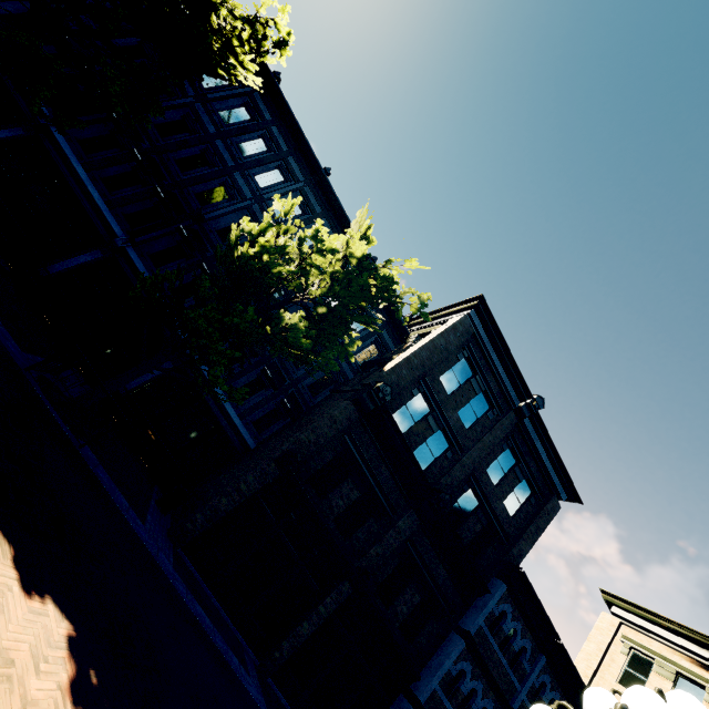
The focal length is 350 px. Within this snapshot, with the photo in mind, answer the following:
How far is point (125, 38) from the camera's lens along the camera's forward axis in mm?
15211

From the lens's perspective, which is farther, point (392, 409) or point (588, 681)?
point (588, 681)

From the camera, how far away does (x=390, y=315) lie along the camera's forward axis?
1922 cm

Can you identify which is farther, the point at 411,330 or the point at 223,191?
the point at 411,330

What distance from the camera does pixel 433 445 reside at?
15031mm

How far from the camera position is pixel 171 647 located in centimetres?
641

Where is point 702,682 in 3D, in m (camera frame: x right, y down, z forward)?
(14.89, 14.04, 15.15)

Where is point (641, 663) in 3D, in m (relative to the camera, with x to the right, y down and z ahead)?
(13.72, 14.73, 16.92)

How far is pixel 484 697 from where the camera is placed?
13906mm

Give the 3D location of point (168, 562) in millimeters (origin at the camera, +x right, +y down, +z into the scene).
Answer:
(-4613, 5164, 8812)

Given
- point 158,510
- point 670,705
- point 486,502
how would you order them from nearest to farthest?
point 670,705 < point 158,510 < point 486,502

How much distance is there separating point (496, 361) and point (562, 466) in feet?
21.0

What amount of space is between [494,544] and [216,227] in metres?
18.9

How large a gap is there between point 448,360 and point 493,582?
31.5 feet

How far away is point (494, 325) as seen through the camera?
16.5m

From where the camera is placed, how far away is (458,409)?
15.7 meters

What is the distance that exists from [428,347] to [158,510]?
11.3 metres

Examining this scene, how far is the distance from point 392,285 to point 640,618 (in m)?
22.0

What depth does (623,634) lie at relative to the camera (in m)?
18.0

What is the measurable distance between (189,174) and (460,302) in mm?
13745

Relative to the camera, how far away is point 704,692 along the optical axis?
15078 mm

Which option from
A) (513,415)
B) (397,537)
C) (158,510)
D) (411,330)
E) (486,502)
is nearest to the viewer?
(158,510)

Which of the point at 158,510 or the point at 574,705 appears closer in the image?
the point at 158,510
